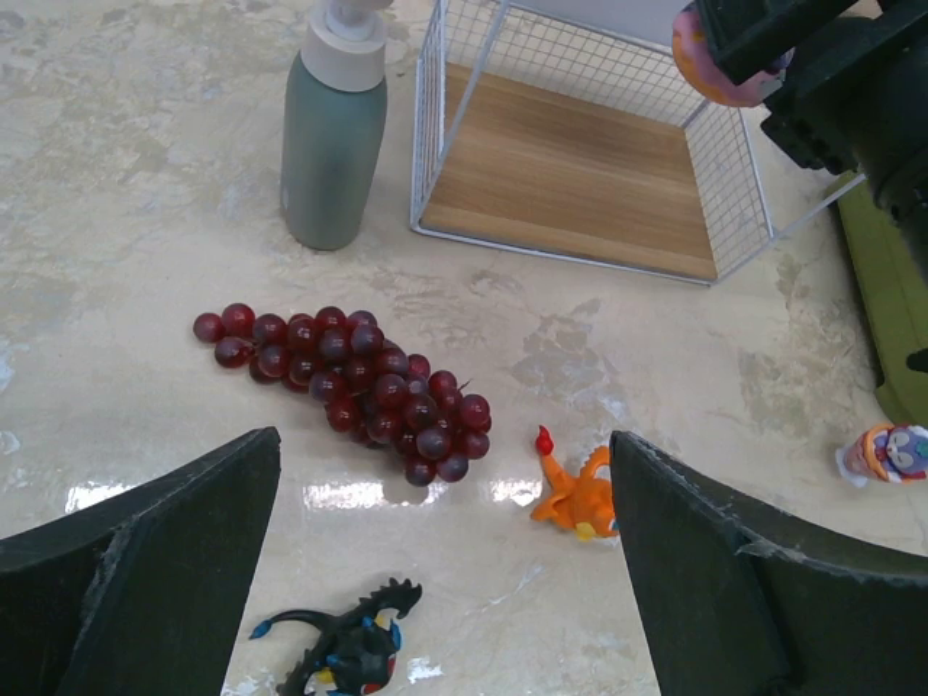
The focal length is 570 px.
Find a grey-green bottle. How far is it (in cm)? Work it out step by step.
Pixel: (337, 83)
Endpoints: (285, 121), (384, 126)
Apparent size = sqrt((384 - 285)^2 + (126 - 121)^2) = 99 px
Actual size: about 5.8 cm
Distance = focal length * actual size / apparent size = 570 * 5.8 / 99 = 33.4 cm
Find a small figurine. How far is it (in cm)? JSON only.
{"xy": [353, 656], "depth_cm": 28.4}
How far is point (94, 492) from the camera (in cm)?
32.2
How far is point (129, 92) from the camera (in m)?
0.426
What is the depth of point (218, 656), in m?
0.112
